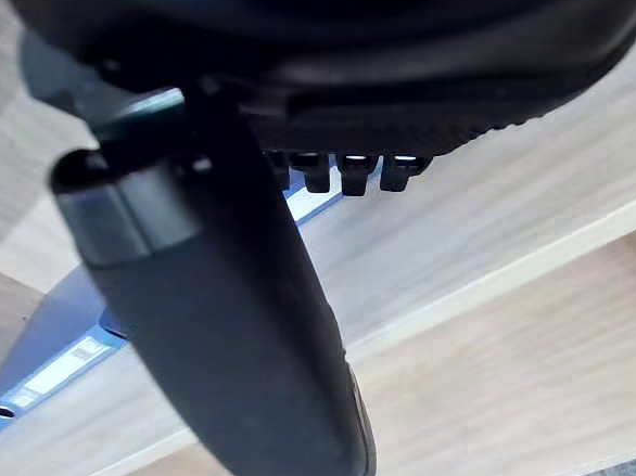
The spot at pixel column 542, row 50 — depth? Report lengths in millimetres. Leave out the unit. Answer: 43
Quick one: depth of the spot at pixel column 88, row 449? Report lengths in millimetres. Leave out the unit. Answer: 267
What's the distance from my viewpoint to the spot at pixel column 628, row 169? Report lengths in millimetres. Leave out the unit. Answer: 125
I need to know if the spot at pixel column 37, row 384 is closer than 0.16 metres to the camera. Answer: Nope.
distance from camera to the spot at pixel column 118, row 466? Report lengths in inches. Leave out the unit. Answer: 9.0
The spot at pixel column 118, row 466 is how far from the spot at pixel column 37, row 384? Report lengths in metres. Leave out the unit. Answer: 0.221
